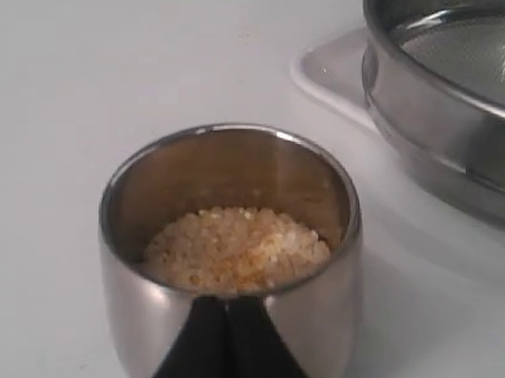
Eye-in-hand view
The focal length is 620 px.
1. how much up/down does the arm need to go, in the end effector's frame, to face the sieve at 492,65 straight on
Should be 1.1 centimetres up.
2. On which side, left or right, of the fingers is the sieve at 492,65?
Pretty sure it's right.
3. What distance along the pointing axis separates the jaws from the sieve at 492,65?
22.9 centimetres.
